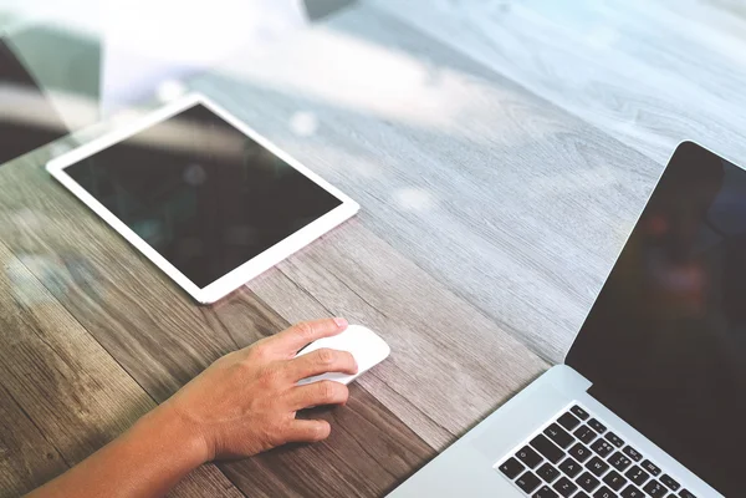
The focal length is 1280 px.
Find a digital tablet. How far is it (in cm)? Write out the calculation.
Location: (202, 194)
Edges: (50, 162), (333, 227)
Span in pixels = √((333 − 50)² + (227 − 162)²) = 290 px
Real span ≈ 22.5 cm
Distance = focal length × real span ÷ span in pixels = 1280 × 22.5 ÷ 290 = 99.3 cm
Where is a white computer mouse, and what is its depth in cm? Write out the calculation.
Location: (353, 345)
Edges: (299, 381), (384, 341)
Span in pixels = √((384 − 299)² + (381 − 341)²) = 94 px
Real span ≈ 6.6 cm
Distance = focal length × real span ÷ span in pixels = 1280 × 6.6 ÷ 94 = 89.9 cm
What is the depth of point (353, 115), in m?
1.088
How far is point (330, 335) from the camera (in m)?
0.900
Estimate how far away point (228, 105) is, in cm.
109.3
